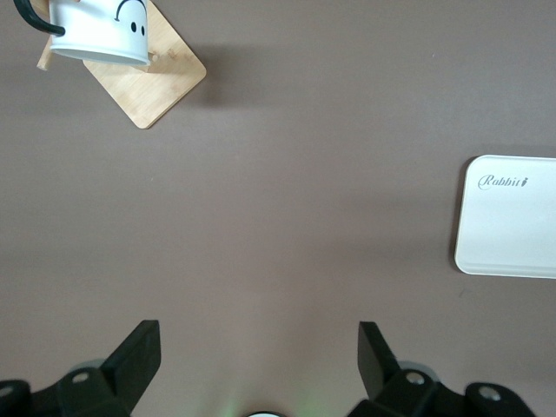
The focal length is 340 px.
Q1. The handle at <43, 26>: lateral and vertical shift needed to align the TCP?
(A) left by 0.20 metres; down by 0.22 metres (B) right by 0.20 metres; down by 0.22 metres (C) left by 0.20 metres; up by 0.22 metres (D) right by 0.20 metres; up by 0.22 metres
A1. (C)

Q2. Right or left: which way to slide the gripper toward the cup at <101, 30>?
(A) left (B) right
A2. (A)

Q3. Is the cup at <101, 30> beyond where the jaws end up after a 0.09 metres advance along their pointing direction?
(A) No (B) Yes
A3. (B)

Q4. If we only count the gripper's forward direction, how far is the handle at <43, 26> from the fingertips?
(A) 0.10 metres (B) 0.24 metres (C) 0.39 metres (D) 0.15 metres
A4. (D)

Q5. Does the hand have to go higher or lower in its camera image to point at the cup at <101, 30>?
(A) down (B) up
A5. (B)

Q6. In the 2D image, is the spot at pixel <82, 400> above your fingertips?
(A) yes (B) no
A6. (B)

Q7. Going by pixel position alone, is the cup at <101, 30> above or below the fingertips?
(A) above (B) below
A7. (A)

